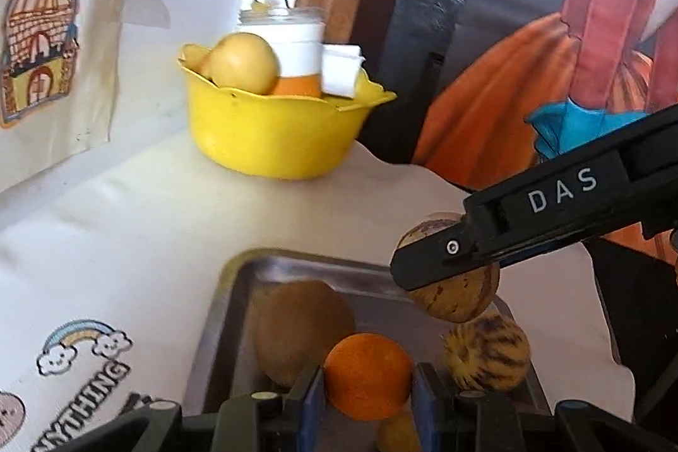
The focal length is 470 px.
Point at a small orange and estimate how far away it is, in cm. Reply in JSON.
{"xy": [368, 372], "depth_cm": 14.7}
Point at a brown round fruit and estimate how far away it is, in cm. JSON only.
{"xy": [305, 319], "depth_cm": 24.0}
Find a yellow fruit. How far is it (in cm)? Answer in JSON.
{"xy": [487, 353], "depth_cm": 25.3}
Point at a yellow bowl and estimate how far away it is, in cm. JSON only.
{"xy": [269, 136], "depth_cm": 39.2}
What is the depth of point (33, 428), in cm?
17.7
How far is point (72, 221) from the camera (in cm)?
31.6
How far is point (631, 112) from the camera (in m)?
0.693
